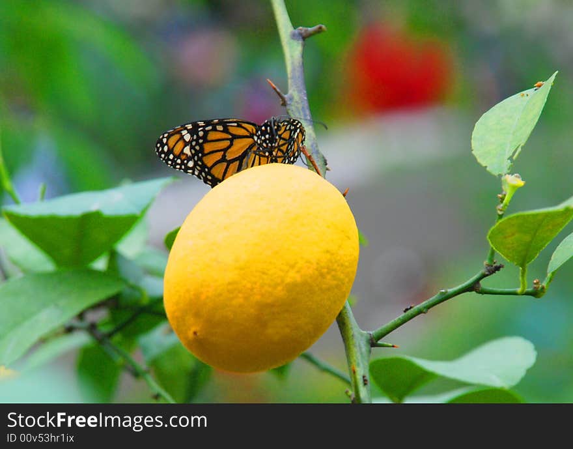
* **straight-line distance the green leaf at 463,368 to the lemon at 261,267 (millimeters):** 113
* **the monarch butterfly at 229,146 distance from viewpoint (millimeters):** 478
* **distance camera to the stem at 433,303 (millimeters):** 394
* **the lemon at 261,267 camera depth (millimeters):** 372
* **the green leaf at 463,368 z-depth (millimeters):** 440
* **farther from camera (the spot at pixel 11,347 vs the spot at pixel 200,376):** spot at pixel 200,376
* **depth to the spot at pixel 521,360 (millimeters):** 438
